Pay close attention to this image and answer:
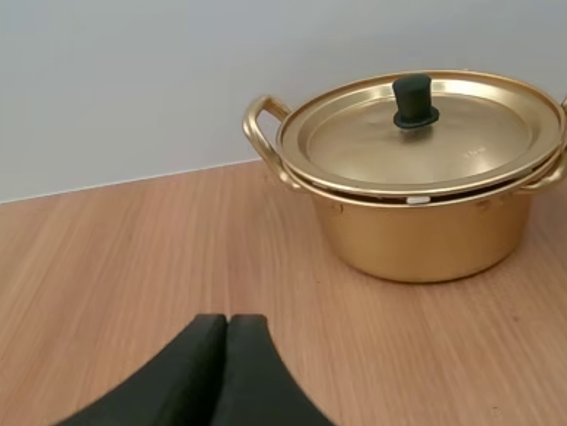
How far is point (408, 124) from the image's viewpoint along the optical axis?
32.7 centimetres

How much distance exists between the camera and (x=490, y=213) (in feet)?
0.957

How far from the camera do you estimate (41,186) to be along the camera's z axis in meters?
0.513

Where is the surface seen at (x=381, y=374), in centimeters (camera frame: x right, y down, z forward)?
(4.8, 7.9, 28.1)

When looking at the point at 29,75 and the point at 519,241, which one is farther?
the point at 29,75

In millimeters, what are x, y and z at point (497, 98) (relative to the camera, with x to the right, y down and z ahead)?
(135, -73, 353)

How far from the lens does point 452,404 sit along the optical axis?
26.0cm

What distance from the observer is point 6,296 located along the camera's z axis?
0.396 m

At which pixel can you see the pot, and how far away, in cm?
(427, 232), 29.1 cm

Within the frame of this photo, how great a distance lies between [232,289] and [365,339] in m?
0.095

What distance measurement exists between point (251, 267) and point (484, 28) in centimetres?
26.8

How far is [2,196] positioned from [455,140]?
40.7 cm

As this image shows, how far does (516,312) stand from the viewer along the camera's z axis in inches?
11.74

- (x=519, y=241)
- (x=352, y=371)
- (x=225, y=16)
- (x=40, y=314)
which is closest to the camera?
(x=352, y=371)

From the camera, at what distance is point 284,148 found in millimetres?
346

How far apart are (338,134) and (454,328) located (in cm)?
13.2

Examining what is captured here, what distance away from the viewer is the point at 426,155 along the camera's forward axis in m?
0.304

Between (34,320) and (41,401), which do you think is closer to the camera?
(41,401)
